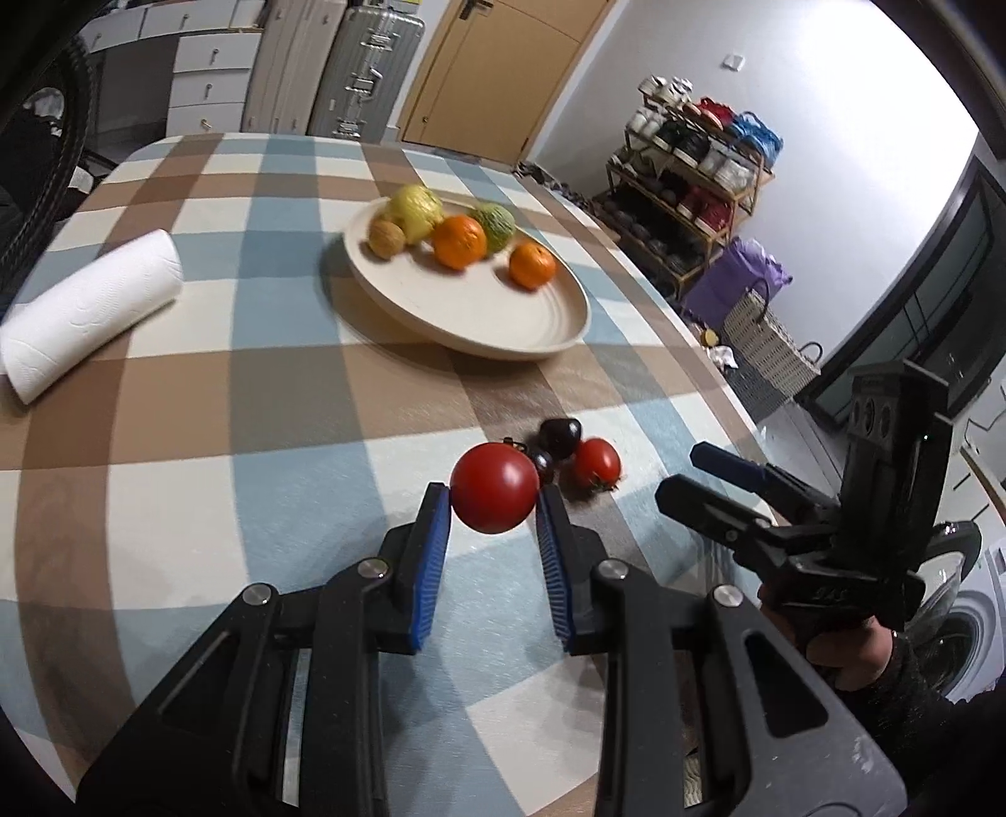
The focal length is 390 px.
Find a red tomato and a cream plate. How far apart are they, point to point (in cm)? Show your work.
Red tomato: pixel (494, 481), depth ≈ 11.5 cm
Cream plate: pixel (473, 310), depth ≈ 27.3 cm
Difference across the image ≈ 8.8 cm
Depth difference = 27.3 - 11.5 = 15.8 cm
Distance = √(difference across the image² + depth difference²) = √(8.8² + 15.8²) = 18.1 cm
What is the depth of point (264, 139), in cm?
35.1
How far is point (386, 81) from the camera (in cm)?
116.3
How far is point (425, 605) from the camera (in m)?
0.074
